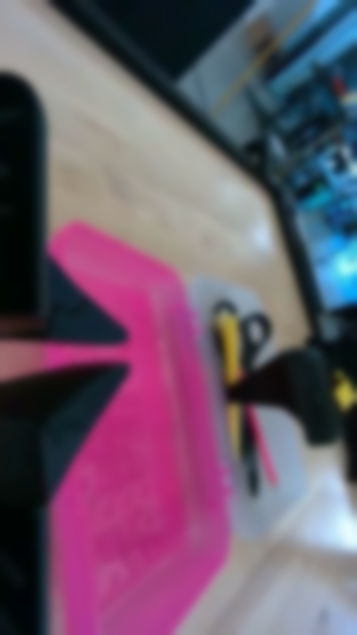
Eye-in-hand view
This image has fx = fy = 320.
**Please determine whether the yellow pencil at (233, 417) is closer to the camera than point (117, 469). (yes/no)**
no

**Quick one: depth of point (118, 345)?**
approximately 24.3 centimeters

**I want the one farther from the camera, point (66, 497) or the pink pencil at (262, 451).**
the pink pencil at (262, 451)

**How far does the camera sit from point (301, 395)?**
approximately 19.6 centimeters

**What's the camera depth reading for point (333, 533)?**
approximately 43.8 centimeters

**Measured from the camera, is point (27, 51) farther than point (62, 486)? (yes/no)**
yes

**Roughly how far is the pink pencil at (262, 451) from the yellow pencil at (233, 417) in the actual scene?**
approximately 5.8 centimeters

